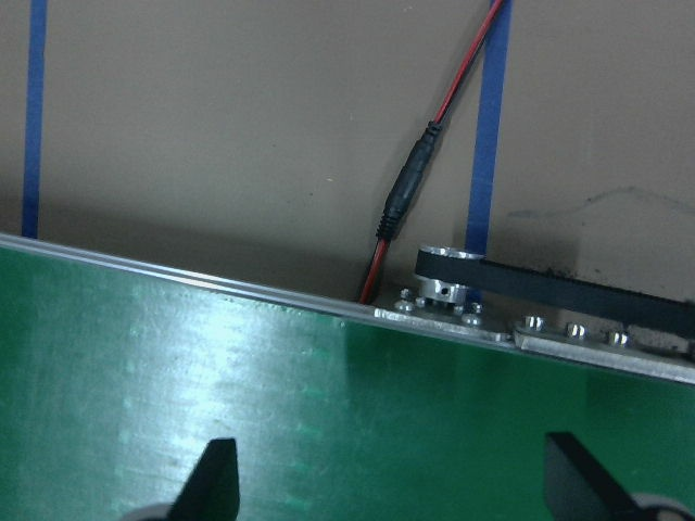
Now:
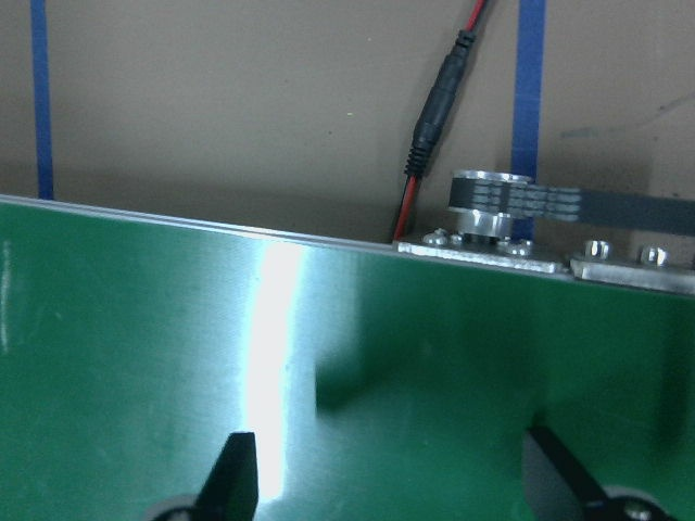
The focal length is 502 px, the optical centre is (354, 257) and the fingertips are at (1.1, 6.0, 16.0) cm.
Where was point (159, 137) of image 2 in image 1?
[148, 183]
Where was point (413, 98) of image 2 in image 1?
[386, 171]
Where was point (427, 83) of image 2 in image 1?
[399, 160]
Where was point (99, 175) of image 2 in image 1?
[86, 213]
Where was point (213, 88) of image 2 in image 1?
[205, 144]
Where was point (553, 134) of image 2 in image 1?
[501, 213]
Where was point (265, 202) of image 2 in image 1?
[248, 251]
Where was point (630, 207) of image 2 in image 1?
[560, 291]
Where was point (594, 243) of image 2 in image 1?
[531, 318]
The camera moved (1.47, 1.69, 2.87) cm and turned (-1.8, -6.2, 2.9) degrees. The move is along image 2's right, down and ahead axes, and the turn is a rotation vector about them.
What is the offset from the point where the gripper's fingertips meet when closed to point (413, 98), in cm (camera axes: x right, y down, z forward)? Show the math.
Match in image 1: (386, 171)
Lens distortion: small
Corrected for the turn = (386, 171) rotated by (1.8, 6.2, -2.9) degrees = (437, 151)
Disparity in y = 151 - 98 = 53 px
Pixels from centre = 151 - 257 = -106 px
Depth = (focal length * move down - pixels from centre * move ahead) / disparity = (502 * 1.69 - (-106) * 2.87) / 53 = (848.38 - (-304.22)) / 53 = 1152.6 / 53 = 21.7 cm
Right of the camera = (x - centre x) * depth / focal length = (413 - 354) * 21.7 / 502 = 2.6 cm
Down from the camera = (y - centre y) * depth / focal length = (98 - 257) * 21.7 / 502 = -6.9 cm
From the fingertips = (right, down, depth) - fingertips = (2.6, -6.9, 21.7) - (1.1, 6.0, 16.0) = (1.5, -12.9, 5.7) cm
Would closing now pinch that exact spot? no
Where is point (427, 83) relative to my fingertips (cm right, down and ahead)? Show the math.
Match in image 1: (399, 160)
Lens distortion: small
Corrected for the turn = (399, 160) rotated by (1.8, 6.2, -2.9) degrees = (449, 138)
Disparity in y = 138 - 83 = 55 px
Pixels from centre = 138 - 257 = -119 px
Depth = (focal length * move down - pixels from centre * move ahead) / disparity = (502 * 1.69 - (-119) * 2.87) / 55 = (848.38 - (-341.53)) / 55 = 1189.91 / 55 = 21.6 cm
Right of the camera = (x - centre x) * depth / focal length = (427 - 354) * 21.6 / 502 = 3.1 cm
Down from the camera = (y - centre y) * depth / focal length = (83 - 257) * 21.6 / 502 = -7.5 cm
From the fingertips = (right, down, depth) - fingertips = (3.1, -7.5, 21.6) - (1.1, 6.0, 16.0) = (2.0, -13.5, 5.6) cm
Would closing now pinch that exact spot? no
